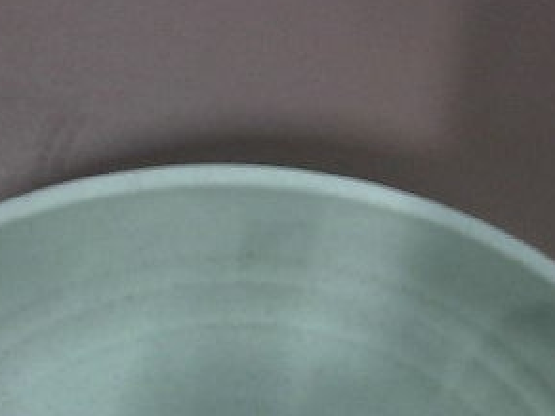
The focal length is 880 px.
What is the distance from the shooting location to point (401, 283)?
15.7 cm

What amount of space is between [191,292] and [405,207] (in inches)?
1.71

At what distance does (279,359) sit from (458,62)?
0.214ft

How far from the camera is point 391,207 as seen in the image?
14.7 centimetres

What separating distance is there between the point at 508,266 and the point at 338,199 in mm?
32

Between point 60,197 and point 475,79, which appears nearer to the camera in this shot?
point 60,197

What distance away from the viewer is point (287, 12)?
0.16 metres

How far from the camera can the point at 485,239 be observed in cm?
14.8

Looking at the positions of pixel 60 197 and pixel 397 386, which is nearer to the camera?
pixel 60 197

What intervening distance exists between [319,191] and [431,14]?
4.4 cm

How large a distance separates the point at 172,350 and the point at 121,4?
0.06m

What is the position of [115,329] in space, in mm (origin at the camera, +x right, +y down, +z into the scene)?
(-30, 23, 165)

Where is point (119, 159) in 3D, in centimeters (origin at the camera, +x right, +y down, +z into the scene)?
(-2.9, -0.9, 16.7)

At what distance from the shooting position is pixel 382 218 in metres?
0.15

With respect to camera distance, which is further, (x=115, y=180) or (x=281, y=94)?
(x=281, y=94)

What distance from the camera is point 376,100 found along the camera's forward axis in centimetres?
16.6

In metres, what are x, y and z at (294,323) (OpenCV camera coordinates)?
(0.003, 0.022, 0.165)

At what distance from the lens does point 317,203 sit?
147 mm

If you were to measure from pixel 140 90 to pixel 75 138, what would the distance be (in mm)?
15

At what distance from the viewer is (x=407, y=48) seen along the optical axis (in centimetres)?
16.5

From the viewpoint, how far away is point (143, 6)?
164mm
